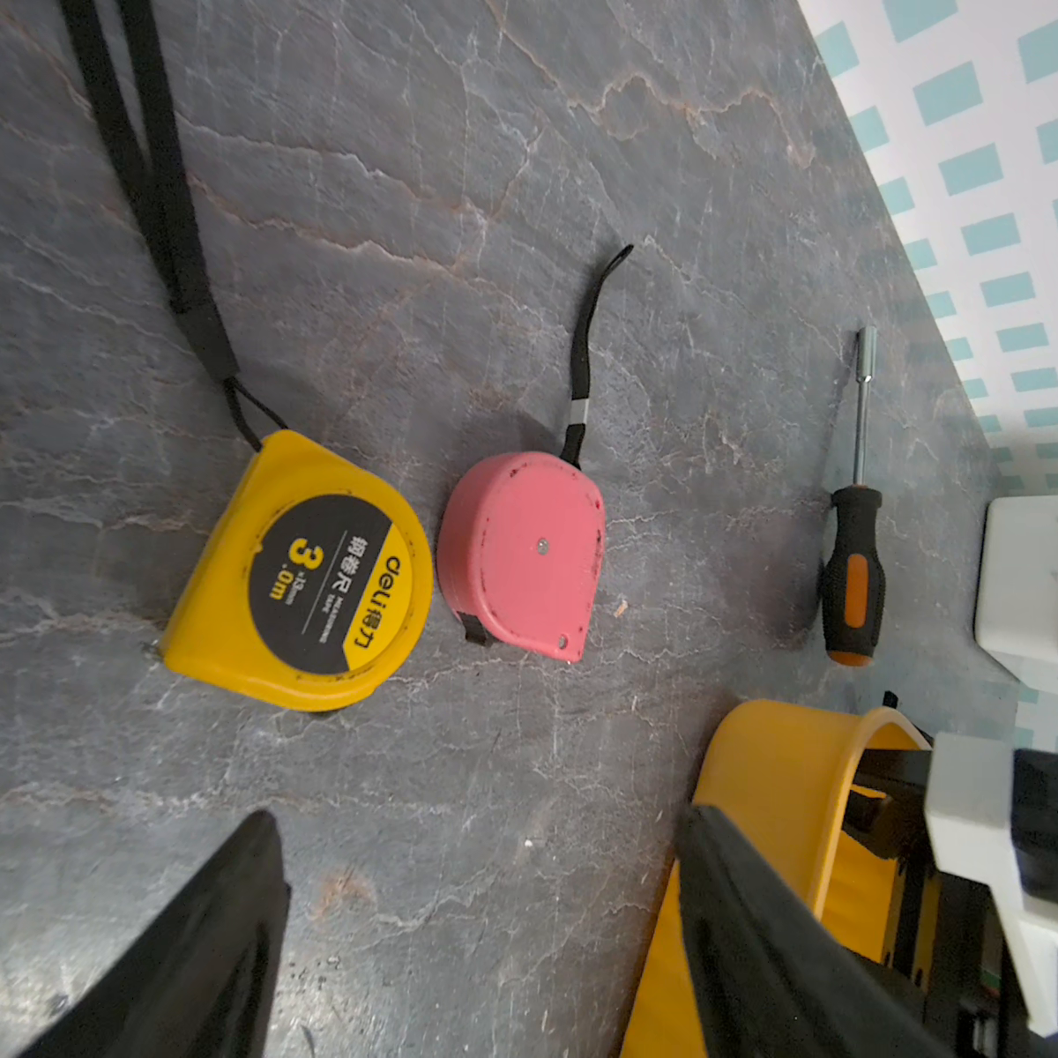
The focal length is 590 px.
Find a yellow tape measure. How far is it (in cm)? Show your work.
Position in the image: (303, 607)
Edges: (209, 538), (416, 642)
Size in pixels = √((416 − 209)² + (642 − 538)²) = 232 px
Physical size ≈ 5.4 cm
Depth = focal length × physical size ÷ size in pixels = 590 × 5.4 ÷ 232 = 13.7 cm
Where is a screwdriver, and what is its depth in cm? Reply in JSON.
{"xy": [850, 585], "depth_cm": 33.3}
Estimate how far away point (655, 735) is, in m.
0.258
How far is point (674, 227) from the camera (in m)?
0.260
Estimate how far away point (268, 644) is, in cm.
13.0
